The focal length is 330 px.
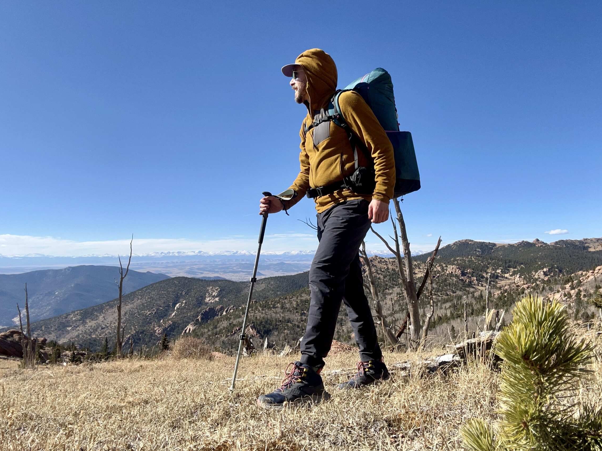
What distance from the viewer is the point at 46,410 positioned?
7.32 ft

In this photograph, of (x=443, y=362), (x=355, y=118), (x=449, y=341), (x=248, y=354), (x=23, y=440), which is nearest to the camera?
(x=23, y=440)

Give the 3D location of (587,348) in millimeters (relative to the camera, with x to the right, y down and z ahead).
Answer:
(641, 275, 719)

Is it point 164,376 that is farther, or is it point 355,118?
point 164,376

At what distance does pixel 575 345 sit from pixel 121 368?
734cm

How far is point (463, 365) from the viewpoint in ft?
8.23

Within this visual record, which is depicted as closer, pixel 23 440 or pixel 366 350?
pixel 23 440

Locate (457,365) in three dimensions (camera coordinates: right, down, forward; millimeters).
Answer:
(1346, 1194, 2781)

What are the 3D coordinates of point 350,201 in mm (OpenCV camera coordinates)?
(353, -172, 2317)

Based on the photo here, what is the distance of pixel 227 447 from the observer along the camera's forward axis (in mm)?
1447

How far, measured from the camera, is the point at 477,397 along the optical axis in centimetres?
183

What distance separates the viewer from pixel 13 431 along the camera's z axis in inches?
72.2

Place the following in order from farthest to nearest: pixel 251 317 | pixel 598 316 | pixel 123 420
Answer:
pixel 251 317, pixel 598 316, pixel 123 420

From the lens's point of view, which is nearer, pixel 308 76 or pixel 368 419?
pixel 368 419

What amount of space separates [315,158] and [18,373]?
7438 mm

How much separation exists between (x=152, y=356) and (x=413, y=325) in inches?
302

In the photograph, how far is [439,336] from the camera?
14.5ft

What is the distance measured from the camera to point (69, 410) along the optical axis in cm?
222

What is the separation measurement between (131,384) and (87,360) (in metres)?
7.38

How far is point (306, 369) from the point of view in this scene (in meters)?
2.16

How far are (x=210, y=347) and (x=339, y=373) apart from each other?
1248 centimetres

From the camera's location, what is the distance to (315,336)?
2175mm

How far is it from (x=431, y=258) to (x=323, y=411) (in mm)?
6154
